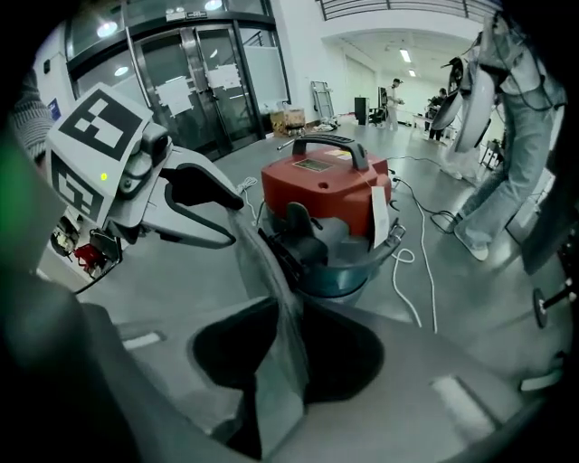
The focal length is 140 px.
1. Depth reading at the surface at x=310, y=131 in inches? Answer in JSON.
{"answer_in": 88.1}
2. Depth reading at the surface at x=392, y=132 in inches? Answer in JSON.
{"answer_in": 85.8}
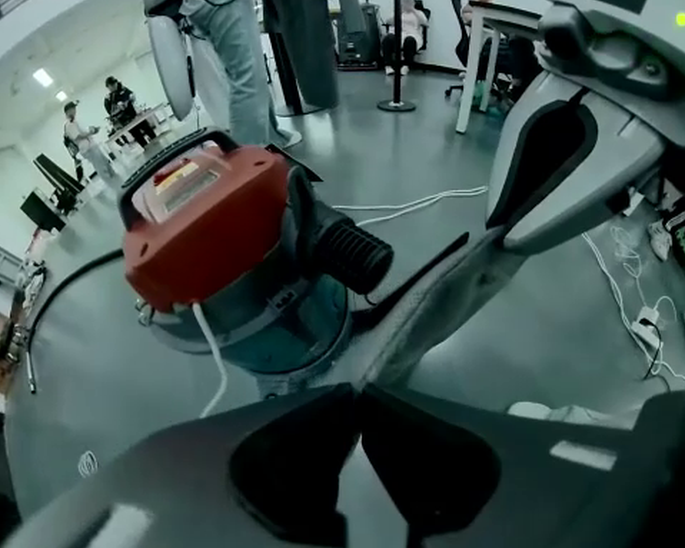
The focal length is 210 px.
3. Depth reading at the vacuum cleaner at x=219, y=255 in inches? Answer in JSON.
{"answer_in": 6.4}
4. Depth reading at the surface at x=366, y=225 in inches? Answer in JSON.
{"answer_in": 28.2}
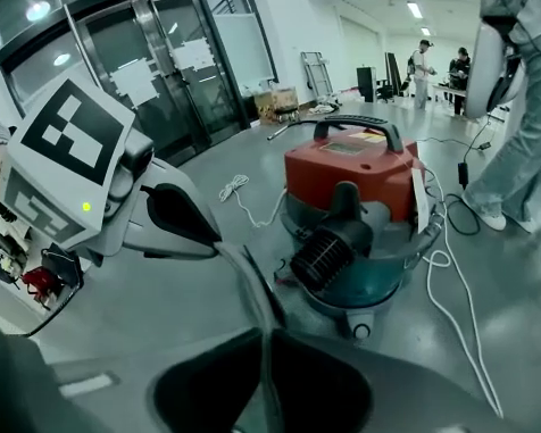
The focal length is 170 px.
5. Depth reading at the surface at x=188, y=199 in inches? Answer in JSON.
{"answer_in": 6.6}
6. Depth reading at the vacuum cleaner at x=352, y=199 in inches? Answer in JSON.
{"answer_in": 6.6}
